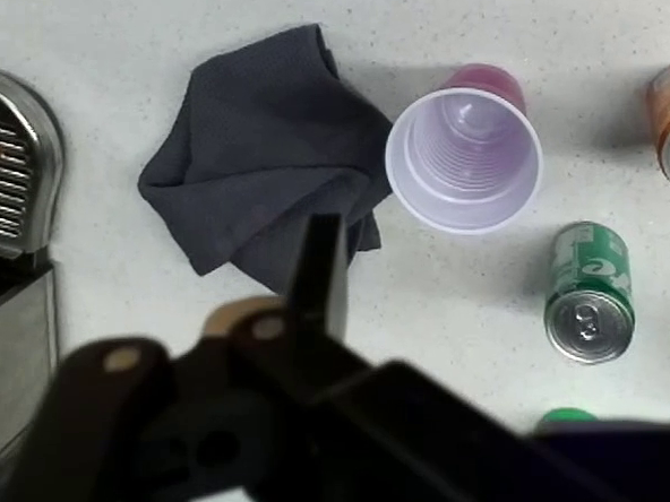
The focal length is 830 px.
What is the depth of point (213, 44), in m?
0.616
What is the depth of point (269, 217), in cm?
59.9
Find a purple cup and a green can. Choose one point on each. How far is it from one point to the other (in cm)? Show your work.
Purple cup: at (463, 146), depth ≈ 53.2 cm
Green can: at (589, 304), depth ≈ 51.5 cm
Gap across the image ≈ 12.5 cm
Depth gap = 53.2 - 51.5 = 1.7 cm
Total distance = √(gap across the image² + depth gap²) = √(12.5² + 1.7²) = 12.6 cm
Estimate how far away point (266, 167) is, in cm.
61.5
